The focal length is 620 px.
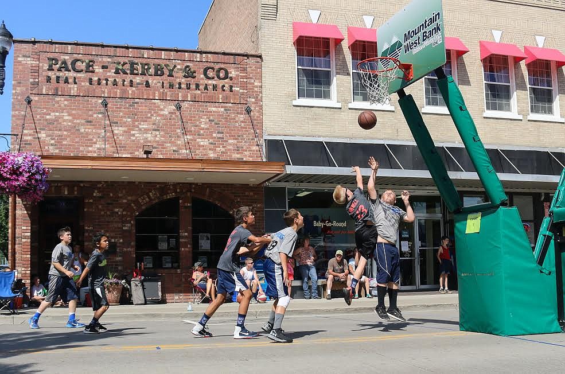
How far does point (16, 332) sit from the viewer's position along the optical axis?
10.5 meters

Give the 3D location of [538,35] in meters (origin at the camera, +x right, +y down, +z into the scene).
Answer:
(9.06, -5.34, 22.02)

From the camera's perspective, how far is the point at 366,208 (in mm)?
9344

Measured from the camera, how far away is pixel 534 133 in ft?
70.4

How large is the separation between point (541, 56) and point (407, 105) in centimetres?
1366

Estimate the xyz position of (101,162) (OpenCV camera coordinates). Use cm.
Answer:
(-445, -60, 1535)

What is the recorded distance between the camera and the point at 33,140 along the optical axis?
666 inches

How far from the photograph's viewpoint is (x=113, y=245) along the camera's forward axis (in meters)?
17.3

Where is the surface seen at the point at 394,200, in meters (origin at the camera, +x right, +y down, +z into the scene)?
(1.74, 0.21, 9.70)

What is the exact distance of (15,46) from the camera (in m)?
17.1

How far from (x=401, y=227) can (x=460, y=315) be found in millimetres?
11028

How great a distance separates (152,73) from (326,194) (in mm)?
6314

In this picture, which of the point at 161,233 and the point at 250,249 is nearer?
the point at 250,249

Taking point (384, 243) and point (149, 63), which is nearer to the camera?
point (384, 243)

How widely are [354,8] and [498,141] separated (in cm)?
653

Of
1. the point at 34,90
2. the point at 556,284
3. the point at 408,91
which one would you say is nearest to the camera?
the point at 556,284

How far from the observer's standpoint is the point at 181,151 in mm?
17922

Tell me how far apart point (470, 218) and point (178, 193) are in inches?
424

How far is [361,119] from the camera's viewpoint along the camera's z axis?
46.1ft

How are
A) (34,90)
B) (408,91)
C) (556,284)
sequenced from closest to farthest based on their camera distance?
(556,284)
(34,90)
(408,91)

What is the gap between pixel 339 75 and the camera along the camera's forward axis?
19469mm

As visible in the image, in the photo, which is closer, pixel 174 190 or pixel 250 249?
pixel 250 249

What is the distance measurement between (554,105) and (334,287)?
10654 millimetres
